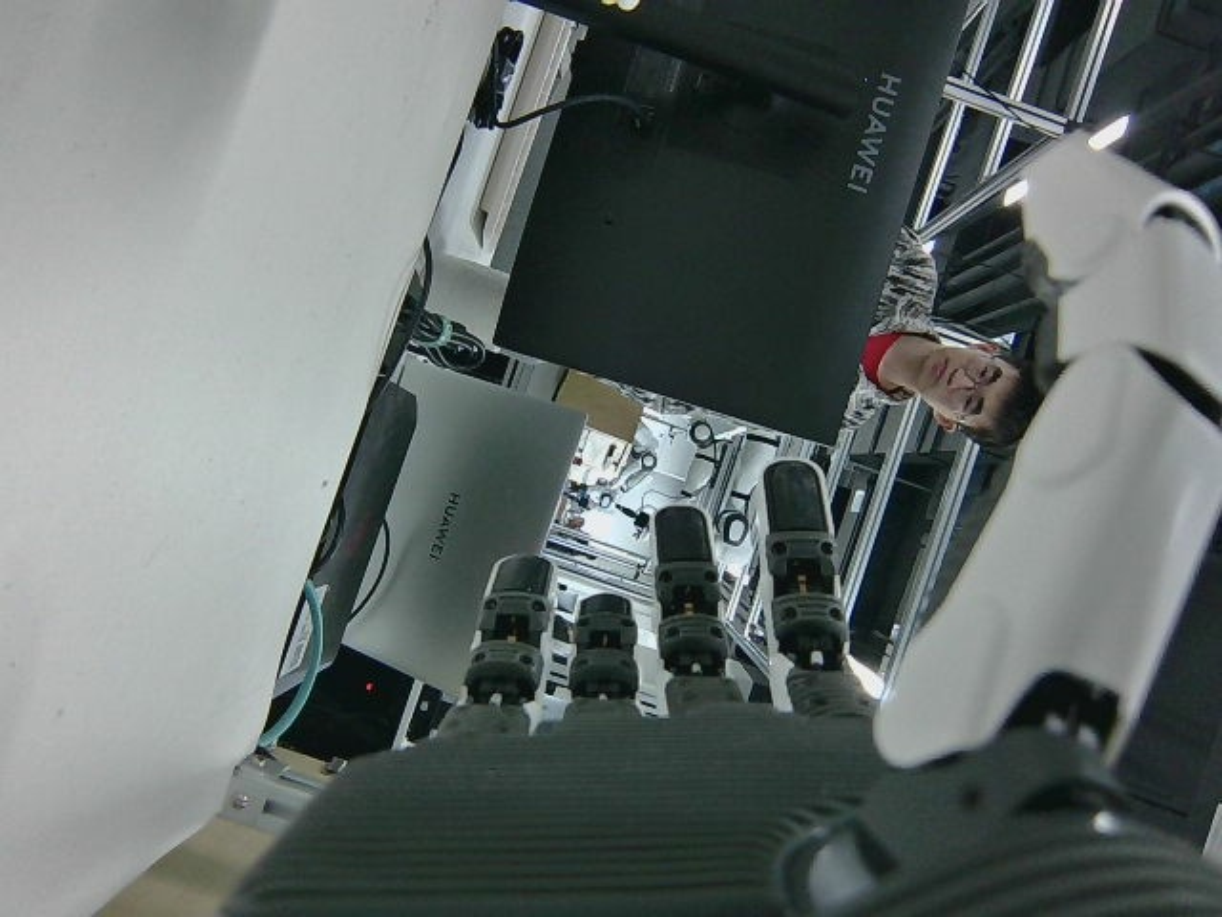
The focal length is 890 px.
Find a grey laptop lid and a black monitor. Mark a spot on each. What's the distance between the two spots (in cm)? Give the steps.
Grey laptop lid: pixel (468, 526), depth ~ 91.0 cm
Black monitor: pixel (764, 172), depth ~ 76.0 cm
Offset in the image plane ~ 41.9 cm
Depth offset = 91.0 - 76.0 = 15.0 cm
Straight-line distance = sqrt(offset in the image plane**2 + depth offset**2) = sqrt(41.9**2 + 15.0**2) = 44.5 cm
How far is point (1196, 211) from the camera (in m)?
0.084
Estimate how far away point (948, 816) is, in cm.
6.8
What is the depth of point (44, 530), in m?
0.267
